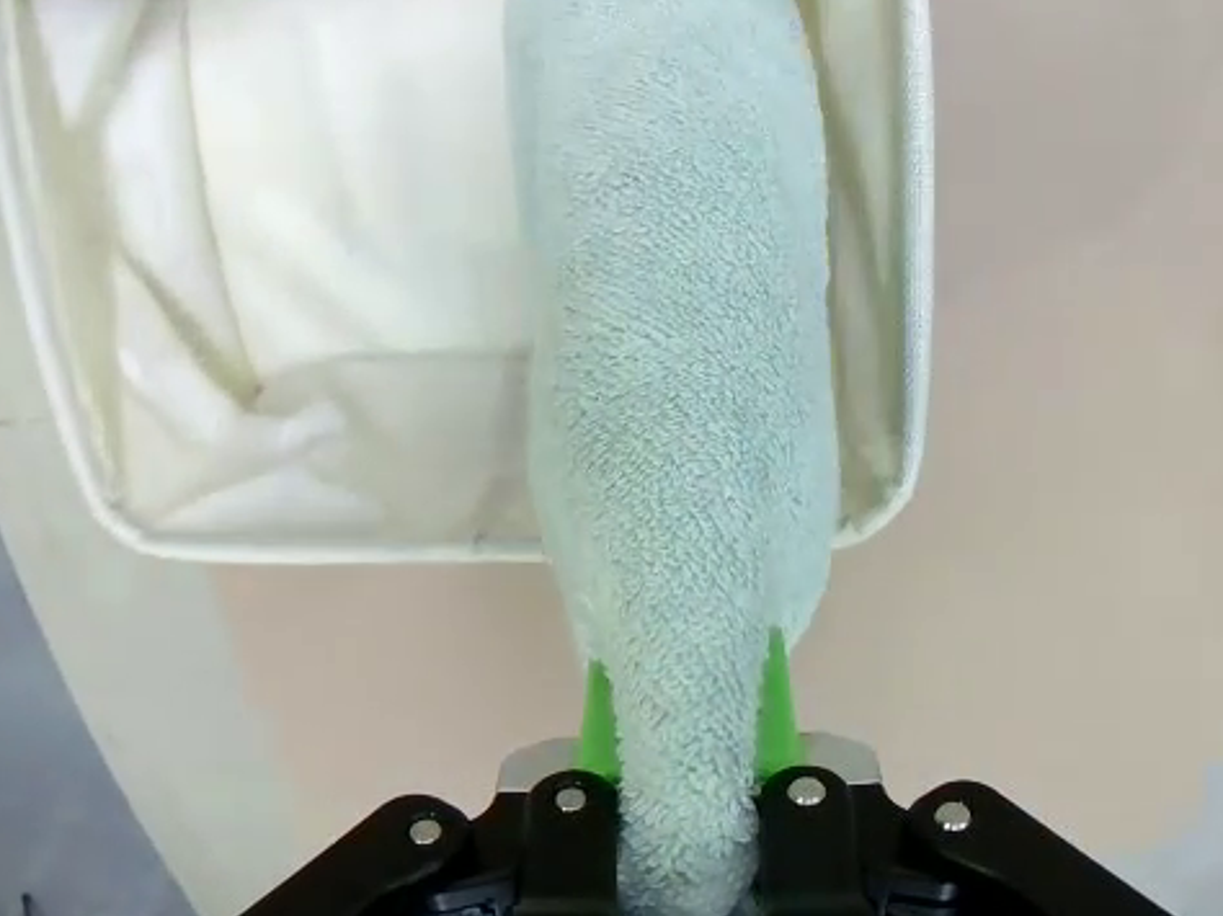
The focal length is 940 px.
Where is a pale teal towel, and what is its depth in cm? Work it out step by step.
Location: (656, 50)
Edges: (529, 460), (833, 444)
Size in pixels = sqrt((833 - 529)^2 + (460 - 444)^2) = 304 px
True size: about 5.2 cm
Depth = focal length * true size / size in pixels = 940 * 5.2 / 304 = 16.1 cm
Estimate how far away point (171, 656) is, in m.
1.615
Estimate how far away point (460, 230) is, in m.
0.363
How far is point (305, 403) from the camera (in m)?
0.355
